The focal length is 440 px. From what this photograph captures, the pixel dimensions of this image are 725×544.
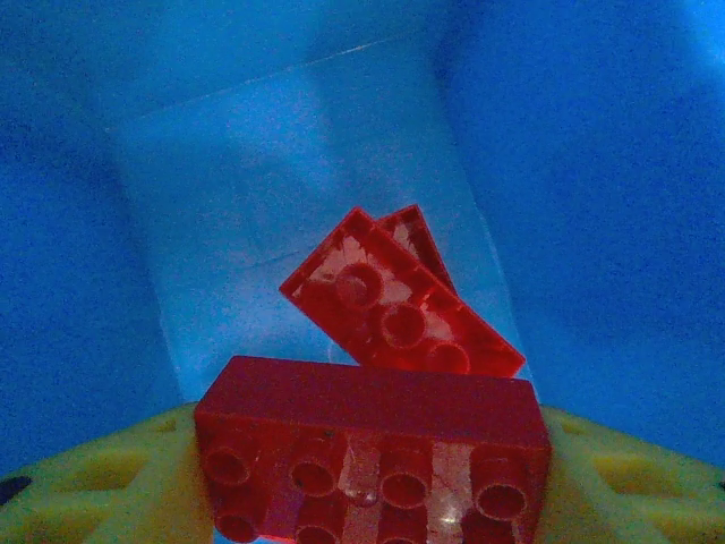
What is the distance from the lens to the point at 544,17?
9.4 centimetres

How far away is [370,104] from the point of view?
168 millimetres

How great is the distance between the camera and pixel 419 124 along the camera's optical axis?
0.552 feet

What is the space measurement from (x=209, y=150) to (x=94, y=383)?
0.093 meters

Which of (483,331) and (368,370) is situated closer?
(368,370)

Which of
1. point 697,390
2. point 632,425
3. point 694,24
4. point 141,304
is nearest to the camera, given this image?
point 694,24

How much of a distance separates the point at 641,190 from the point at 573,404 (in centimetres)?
8.7

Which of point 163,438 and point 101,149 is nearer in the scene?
point 163,438

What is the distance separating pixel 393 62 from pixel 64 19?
105 mm

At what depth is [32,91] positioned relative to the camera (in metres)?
0.124

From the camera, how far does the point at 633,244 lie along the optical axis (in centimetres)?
9.0

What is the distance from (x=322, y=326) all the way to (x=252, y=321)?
0.174ft

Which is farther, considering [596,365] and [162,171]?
[162,171]

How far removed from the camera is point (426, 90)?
0.551 ft

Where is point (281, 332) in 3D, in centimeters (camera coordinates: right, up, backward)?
(-3.0, -2.3, -16.5)

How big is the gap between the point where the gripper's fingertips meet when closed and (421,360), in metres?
0.030

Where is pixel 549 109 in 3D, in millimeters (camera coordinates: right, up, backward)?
(45, 39, -104)

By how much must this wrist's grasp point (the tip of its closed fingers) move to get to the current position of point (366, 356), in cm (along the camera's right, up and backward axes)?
(0.0, 1.1, -2.9)

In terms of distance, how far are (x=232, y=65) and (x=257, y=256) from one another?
68mm

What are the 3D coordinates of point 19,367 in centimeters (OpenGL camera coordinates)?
(-7.3, -2.0, -9.3)

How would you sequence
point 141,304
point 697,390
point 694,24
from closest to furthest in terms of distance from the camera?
point 694,24, point 697,390, point 141,304

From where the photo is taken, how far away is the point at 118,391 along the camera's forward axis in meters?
0.123

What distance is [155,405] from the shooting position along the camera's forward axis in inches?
5.51

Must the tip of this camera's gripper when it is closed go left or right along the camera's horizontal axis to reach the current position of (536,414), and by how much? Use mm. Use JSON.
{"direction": "right", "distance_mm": 29}

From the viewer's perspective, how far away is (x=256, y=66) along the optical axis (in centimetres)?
15.9

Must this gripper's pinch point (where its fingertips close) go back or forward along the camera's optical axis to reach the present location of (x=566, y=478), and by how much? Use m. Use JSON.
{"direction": "back", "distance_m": 0.024}

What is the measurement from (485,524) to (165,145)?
161 millimetres
